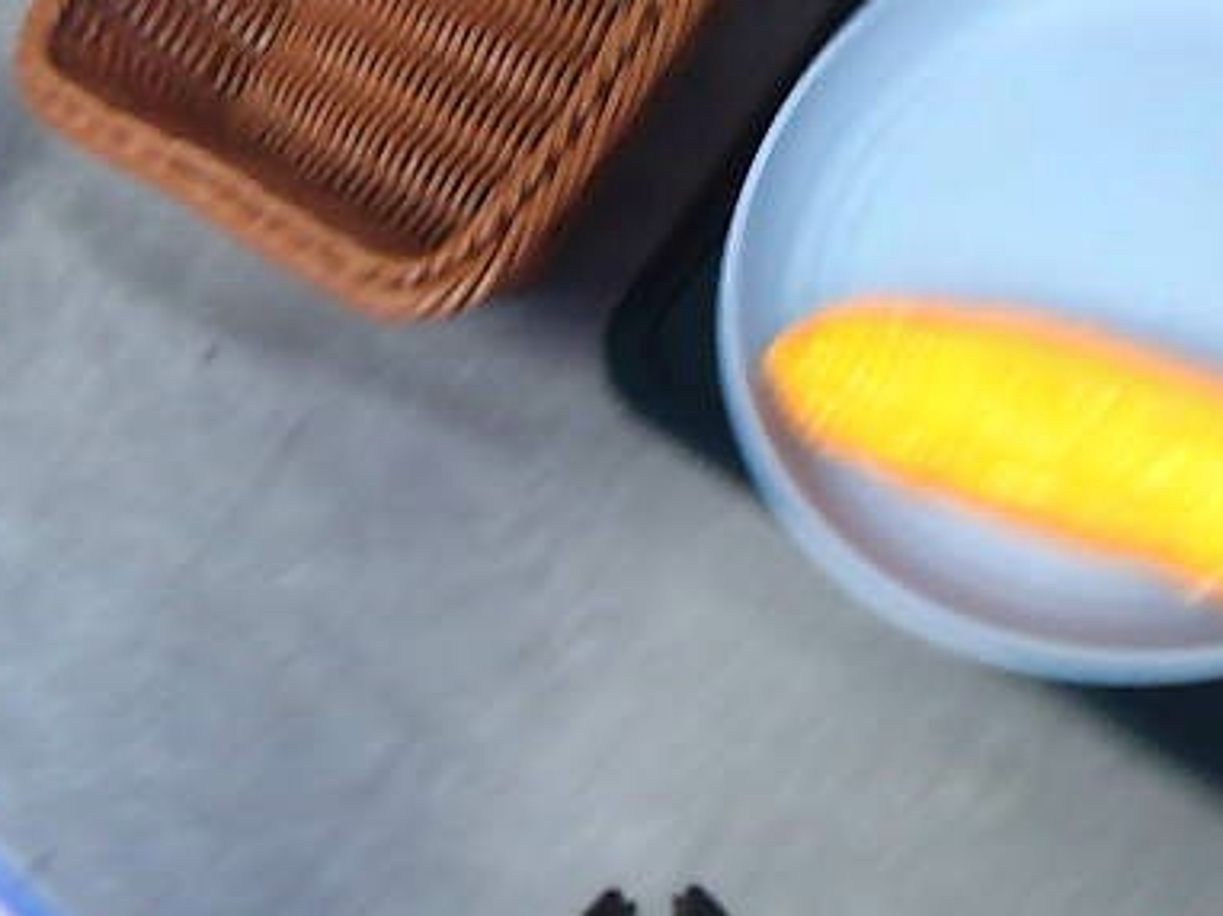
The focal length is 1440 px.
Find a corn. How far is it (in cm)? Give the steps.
Location: (1058, 427)
Edge pixels: (1034, 526), (1103, 329)
Apparent size = √((1103 - 1034)² + (526 - 329)²) = 209 px
True size ≈ 4.6 cm
Depth = focal length · true size / apparent size = 1440 · 4.6 / 209 = 31.7 cm
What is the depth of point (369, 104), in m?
0.45
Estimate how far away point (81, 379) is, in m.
0.46
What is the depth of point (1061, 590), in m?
0.34
